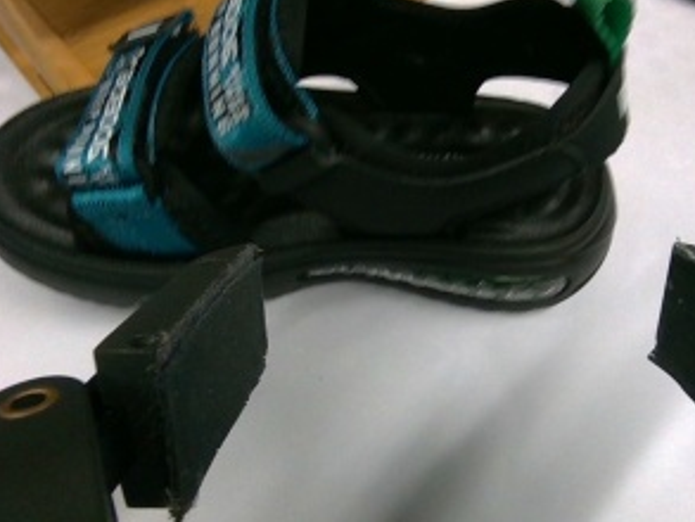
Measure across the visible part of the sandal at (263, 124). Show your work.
Physical span ≈ 17.5 cm
Opposite edges: (9, 118), (621, 133)
Span in the image = √((621 - 9)² + (133 - 118)²) = 612 px
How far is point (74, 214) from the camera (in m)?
0.137
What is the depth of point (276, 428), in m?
0.149
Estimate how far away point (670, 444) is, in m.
0.153
